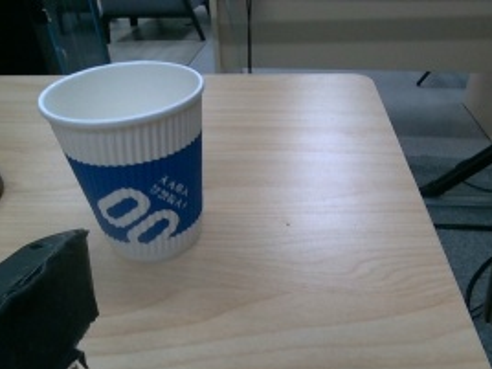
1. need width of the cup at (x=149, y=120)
6.3 cm
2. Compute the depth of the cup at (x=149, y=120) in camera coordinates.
16.8 cm
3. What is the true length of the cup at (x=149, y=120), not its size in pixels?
10.7 cm
